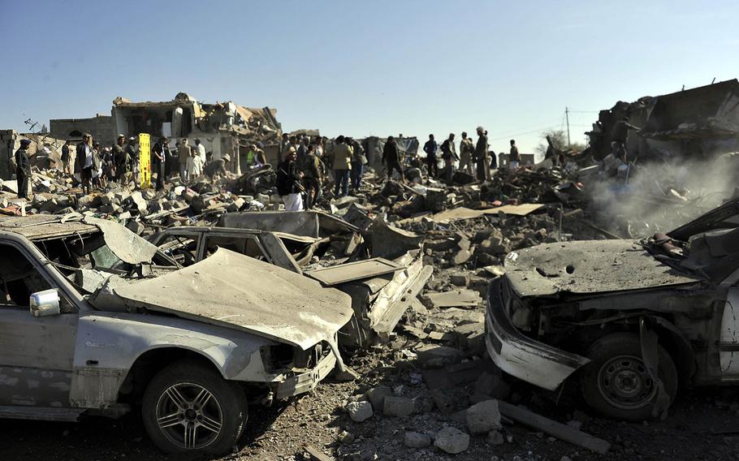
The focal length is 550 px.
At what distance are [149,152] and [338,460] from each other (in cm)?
1840

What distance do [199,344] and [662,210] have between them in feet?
35.0

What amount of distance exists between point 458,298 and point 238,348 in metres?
4.64

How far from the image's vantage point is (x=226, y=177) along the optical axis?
899 inches

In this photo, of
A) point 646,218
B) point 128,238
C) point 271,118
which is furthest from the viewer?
point 271,118

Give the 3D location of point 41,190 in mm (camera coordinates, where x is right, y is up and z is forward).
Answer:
(-11722, 1438, 19812)

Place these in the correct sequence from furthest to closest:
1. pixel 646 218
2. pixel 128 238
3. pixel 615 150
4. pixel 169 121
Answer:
pixel 169 121 > pixel 615 150 > pixel 646 218 > pixel 128 238

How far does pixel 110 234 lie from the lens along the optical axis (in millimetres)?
4750

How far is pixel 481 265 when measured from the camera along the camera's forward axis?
9.90 meters

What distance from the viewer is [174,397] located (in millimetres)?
3549

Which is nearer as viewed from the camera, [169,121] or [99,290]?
[99,290]

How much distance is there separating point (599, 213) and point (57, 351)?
38.7ft

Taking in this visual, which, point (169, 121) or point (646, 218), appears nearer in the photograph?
point (646, 218)

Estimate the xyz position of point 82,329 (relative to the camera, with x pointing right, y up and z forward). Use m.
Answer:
(-1.85, -0.64, 3.56)

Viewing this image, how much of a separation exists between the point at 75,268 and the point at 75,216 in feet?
2.36

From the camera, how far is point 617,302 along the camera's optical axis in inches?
156

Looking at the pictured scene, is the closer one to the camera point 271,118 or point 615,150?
point 615,150

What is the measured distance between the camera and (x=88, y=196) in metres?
15.5

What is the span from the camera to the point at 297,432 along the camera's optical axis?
3979 mm

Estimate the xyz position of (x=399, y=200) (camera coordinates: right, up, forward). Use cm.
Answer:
(86, 86, 1600)

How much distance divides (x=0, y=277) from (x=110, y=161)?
18492 millimetres

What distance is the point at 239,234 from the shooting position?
5.76 metres

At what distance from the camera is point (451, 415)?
13.7 feet
